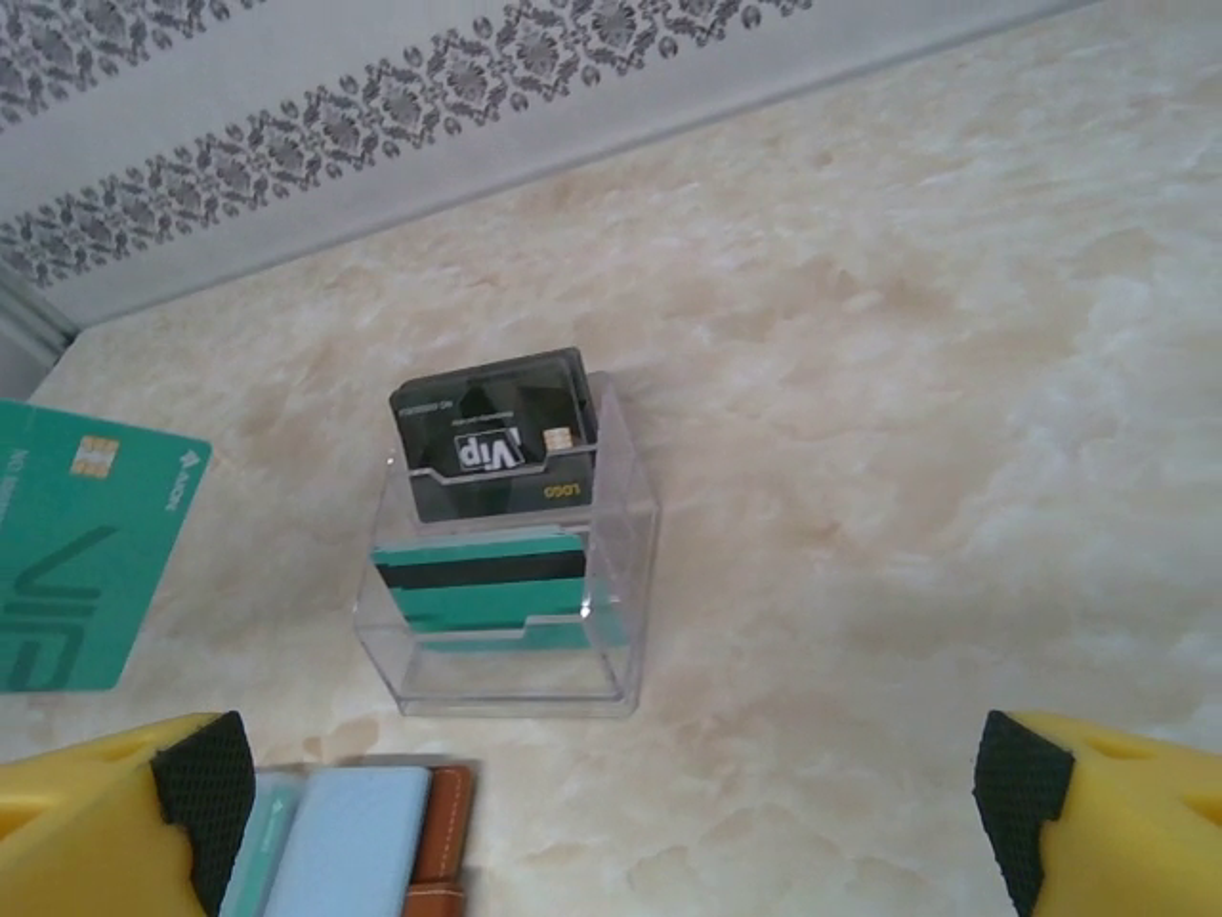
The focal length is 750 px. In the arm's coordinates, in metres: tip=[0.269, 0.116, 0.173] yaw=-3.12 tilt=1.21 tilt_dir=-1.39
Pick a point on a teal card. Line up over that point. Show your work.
Teal card: pixel (96, 491)
Where the gripper would land: below the picture
Offset right in the picture ≈ -0.142 m
Offset up in the picture ≈ 0.088 m
Picture right, in the arm's axes = (cos(yaw), sin(yaw)) = (cos(-3.12), sin(-3.12)) = (-1.000, -0.022)
Picture up, in the arm's axes = (-sin(yaw), cos(yaw)) = (0.022, -1.000)
Move = offset right · picture right + offset up · picture up = -0.142 · (-1.000, -0.022) + 0.088 · (0.022, -1.000) = (0.144, -0.085) m
Target = tip + move = (0.269, 0.116) + (0.144, -0.085) = (0.413, 0.031) m
Length of the move = √(0.144² + (-0.085)²) = 0.167 m
Lined up before the move (within 0.02 m)? 0.167 ≥ 0.02, so no
